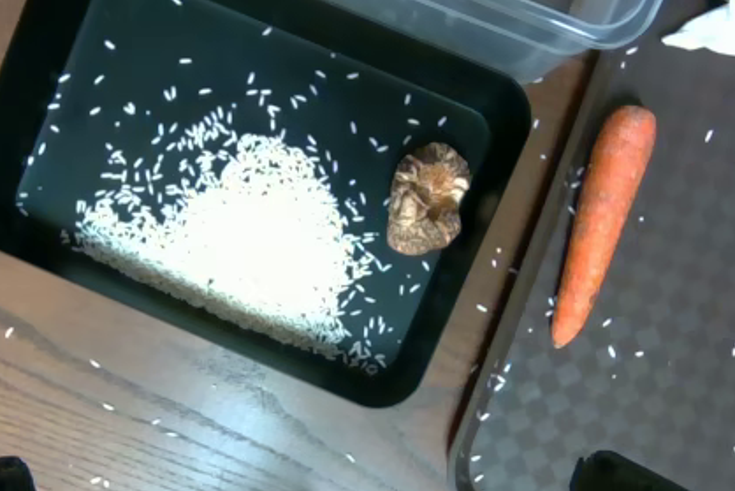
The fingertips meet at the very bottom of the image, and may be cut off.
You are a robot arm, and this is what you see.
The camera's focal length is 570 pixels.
Q1. How far forward until the jaws are level with the orange carrot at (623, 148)? Give it in mm.
A1. 232

Q2. With depth held fixed, what translation aligns the gripper with the orange carrot? Give it in mm. Use signs: + is left and up.
A2. -170, 3

